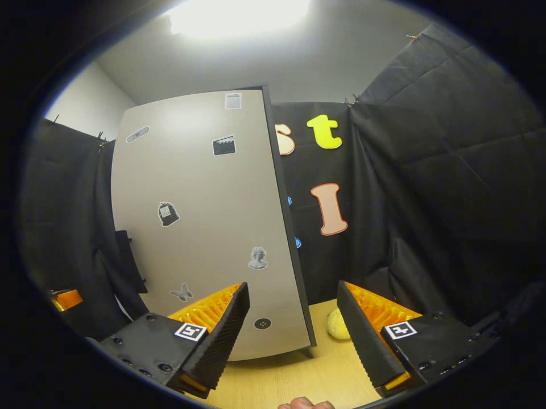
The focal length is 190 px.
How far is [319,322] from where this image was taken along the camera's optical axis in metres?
0.591

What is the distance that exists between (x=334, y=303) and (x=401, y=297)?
404 millimetres

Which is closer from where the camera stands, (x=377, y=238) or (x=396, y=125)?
(x=396, y=125)

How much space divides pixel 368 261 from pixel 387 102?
3.190 ft

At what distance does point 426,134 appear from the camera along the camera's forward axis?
1.501ft

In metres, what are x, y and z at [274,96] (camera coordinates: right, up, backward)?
(-0.013, 0.809, -1.003)

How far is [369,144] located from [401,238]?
625 mm

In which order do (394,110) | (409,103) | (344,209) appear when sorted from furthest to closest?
(344,209) → (394,110) → (409,103)

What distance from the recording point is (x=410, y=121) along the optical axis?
51.6 cm

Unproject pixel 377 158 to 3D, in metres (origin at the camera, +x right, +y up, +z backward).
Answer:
(0.552, 0.288, -0.826)

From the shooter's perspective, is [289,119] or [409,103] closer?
[409,103]

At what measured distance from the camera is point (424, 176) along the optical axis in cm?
53.1

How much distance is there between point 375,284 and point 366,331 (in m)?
1.038

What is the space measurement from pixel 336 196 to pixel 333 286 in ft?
1.885

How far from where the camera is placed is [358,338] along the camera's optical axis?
68 millimetres

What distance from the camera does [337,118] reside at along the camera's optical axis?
99.0 centimetres

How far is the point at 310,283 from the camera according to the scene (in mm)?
867

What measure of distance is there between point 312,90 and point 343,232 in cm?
109.4

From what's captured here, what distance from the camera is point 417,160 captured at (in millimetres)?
548

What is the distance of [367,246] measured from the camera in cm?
88.6

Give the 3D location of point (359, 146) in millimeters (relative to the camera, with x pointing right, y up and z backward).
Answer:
(508, 402, -947)

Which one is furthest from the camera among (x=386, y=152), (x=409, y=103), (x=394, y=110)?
(x=386, y=152)
